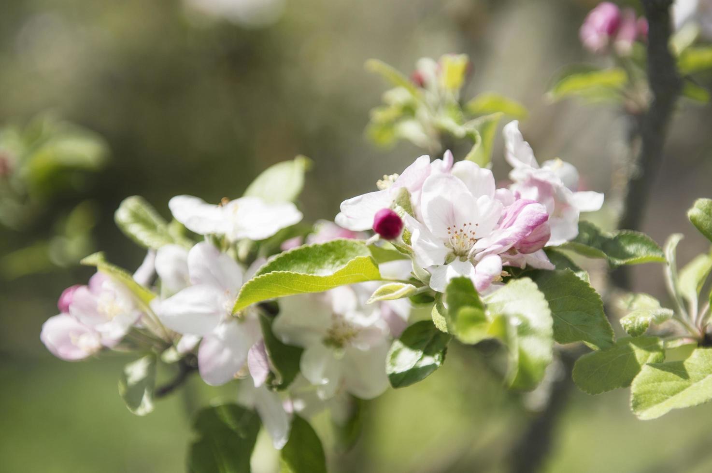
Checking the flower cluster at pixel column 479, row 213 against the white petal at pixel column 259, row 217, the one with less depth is the flower cluster.
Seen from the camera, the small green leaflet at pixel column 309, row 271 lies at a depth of 20.0 centimeters.
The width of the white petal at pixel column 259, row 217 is 1.3 centimeters.
